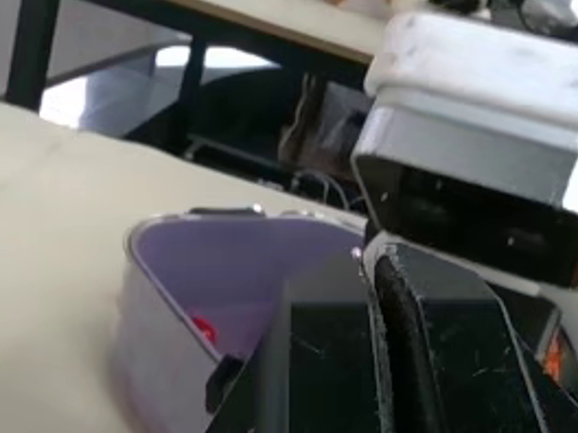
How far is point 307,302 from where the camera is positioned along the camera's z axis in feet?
0.241

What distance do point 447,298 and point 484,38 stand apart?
0.065 m

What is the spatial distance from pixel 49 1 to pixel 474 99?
1.265 meters

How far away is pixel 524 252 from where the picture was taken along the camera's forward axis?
0.134m

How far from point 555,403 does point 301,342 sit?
0.81 inches

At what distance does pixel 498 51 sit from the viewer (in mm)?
127

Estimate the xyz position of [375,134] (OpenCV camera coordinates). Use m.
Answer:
(0.013, -0.012, 0.131)

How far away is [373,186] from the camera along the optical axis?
138 mm

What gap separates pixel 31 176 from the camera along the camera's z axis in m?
0.587

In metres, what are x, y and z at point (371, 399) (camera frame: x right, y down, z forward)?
(0.006, 0.014, 0.065)

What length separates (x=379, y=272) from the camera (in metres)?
0.084

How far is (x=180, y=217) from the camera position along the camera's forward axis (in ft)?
1.402

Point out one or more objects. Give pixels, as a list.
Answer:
- colander (200,307)

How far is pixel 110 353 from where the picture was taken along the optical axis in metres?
0.425
